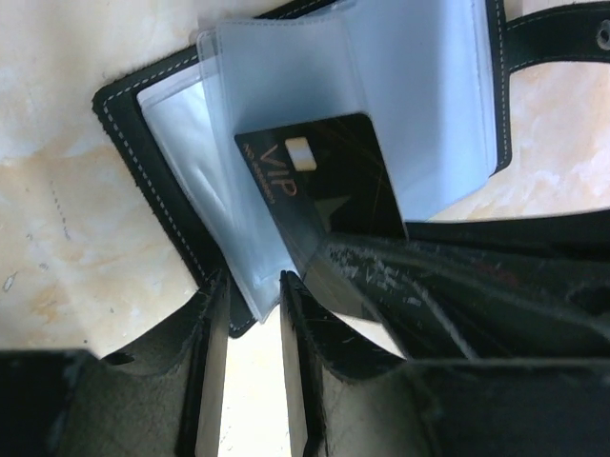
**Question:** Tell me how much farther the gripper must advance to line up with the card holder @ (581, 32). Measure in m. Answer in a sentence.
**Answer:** Only counting the approach direction, the card holder @ (581, 32) is forward of the fingertip plane by 0.072 metres.

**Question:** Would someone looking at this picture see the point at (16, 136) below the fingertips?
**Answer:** No.

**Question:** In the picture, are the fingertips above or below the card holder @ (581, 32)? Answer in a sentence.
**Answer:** In the picture, the fingertips are below the card holder @ (581, 32).

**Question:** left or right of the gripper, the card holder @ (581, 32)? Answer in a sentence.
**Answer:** Relative to the end effector, the card holder @ (581, 32) falls on the right.

